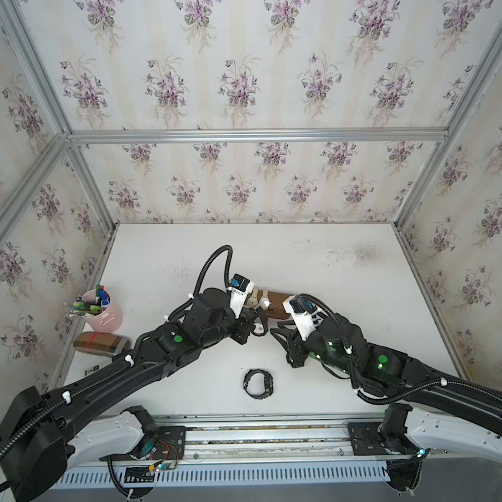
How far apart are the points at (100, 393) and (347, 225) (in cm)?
104.6
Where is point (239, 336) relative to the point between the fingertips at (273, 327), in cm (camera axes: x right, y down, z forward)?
-7.9, 0.8, -5.4
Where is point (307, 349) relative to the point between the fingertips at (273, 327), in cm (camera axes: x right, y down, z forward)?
6.2, 2.3, -9.4
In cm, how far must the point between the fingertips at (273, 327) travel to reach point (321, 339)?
13.5
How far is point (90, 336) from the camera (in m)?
0.89
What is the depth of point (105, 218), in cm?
118.3
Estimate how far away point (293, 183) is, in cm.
113.6
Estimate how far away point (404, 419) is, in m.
0.64
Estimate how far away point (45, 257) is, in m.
0.88
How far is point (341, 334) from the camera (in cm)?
53.8
